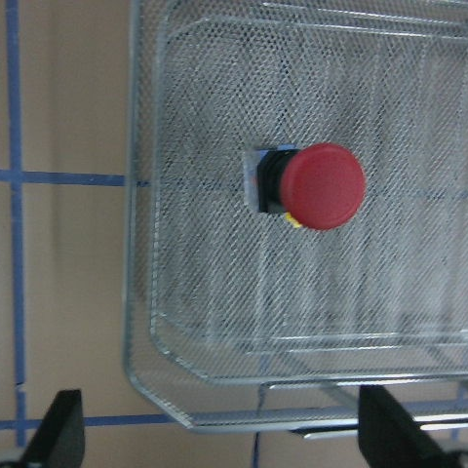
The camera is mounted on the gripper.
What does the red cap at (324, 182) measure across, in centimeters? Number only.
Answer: 3.7
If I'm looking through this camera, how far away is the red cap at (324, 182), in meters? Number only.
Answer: 0.202
